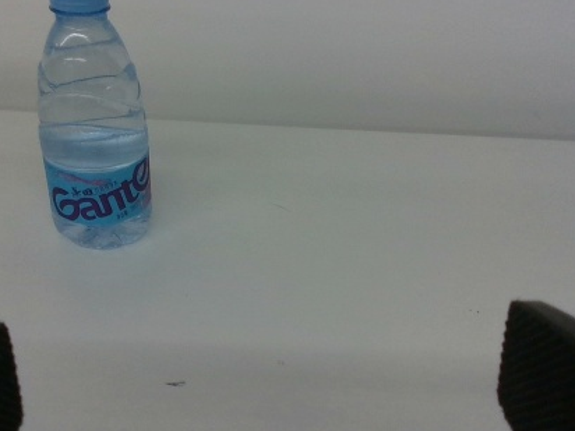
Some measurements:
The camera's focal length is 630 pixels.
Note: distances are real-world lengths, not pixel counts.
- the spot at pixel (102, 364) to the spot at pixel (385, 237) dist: 21.9 cm
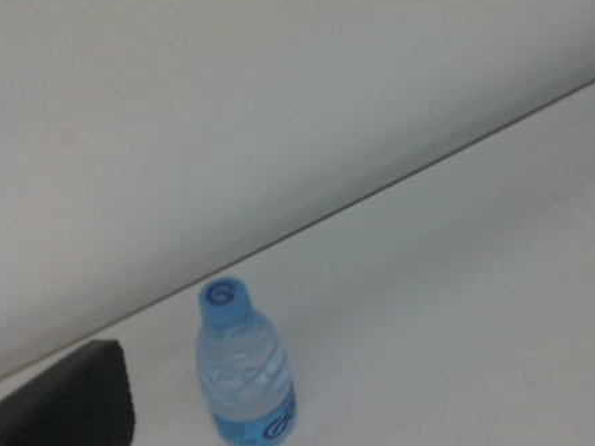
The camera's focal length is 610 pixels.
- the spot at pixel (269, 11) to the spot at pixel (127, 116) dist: 15.7 cm
